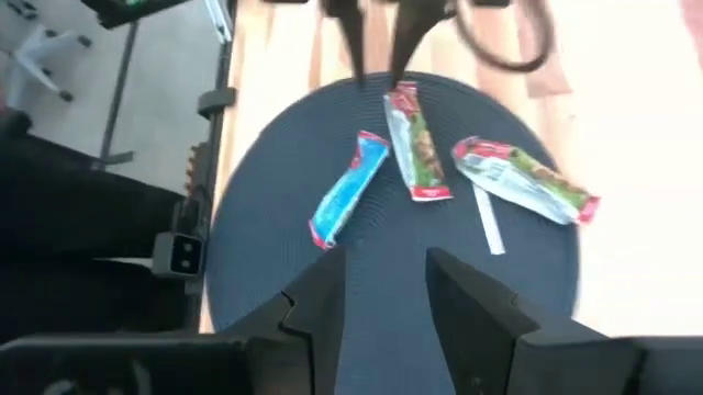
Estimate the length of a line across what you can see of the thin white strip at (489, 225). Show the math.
True span ≈ 6.3 cm
Edges: (479, 187), (498, 254)
Span in the image = √((498 - 479)² + (254 - 187)²) = 70 px
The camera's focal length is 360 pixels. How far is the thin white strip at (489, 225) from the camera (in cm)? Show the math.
Depth = focal length × true span / span in the image = 360 × 6.3 / 70 = 32.4 cm
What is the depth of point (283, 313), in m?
0.065
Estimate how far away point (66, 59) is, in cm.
224.7
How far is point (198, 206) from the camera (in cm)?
43.7
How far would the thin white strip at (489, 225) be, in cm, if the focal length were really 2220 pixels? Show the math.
Depth = focal length × true span / span in the image = 2220 × 6.3 / 70 = 199.8 cm
